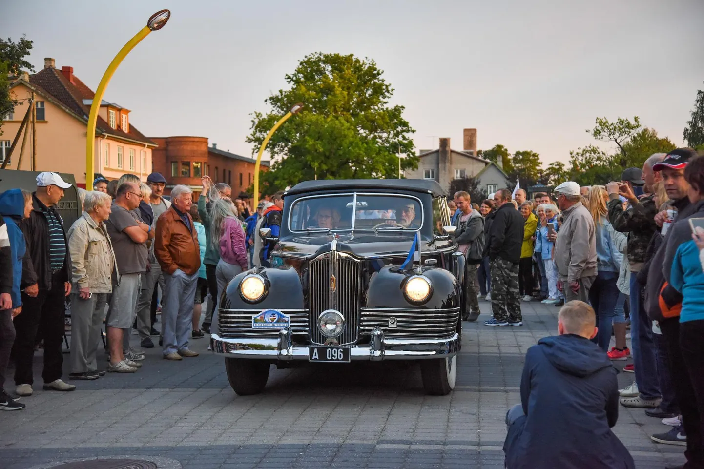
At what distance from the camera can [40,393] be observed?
813cm

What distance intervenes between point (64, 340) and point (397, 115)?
4903 cm

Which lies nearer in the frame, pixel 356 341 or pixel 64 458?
pixel 64 458

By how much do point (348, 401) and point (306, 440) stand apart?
1526 millimetres

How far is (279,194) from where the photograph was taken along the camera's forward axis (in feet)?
47.3

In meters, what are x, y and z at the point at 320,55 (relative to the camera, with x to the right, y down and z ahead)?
(-2.21, -12.35, 57.62)

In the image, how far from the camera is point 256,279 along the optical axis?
757 cm

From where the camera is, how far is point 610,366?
13.5ft

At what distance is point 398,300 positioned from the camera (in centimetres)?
734

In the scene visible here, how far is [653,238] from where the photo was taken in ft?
21.3

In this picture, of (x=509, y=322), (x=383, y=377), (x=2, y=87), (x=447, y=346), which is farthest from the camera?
(x=2, y=87)

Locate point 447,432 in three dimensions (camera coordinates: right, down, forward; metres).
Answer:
(0.73, 1.51, 6.36)

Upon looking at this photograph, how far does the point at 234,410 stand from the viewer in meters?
7.29

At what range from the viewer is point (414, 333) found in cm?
730

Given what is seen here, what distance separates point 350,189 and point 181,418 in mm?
3416

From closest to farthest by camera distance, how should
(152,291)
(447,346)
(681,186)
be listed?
(681,186), (447,346), (152,291)

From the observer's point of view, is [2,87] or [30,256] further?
[2,87]

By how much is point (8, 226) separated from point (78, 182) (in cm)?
5017

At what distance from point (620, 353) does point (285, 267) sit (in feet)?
14.5

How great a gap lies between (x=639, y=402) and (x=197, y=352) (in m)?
5.63

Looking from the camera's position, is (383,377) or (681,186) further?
(383,377)

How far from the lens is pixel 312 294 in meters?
7.47

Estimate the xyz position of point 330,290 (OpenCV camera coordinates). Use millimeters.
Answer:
(-189, 500, 7422)
